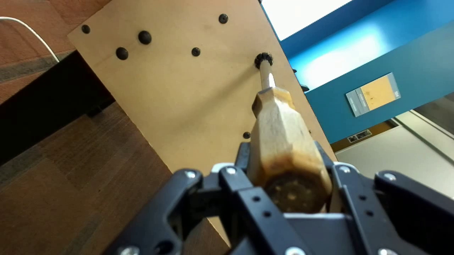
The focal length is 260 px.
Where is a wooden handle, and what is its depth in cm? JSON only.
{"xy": [286, 169], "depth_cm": 11.1}
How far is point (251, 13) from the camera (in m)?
0.391
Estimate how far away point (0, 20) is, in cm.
106.2
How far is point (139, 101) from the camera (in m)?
0.472
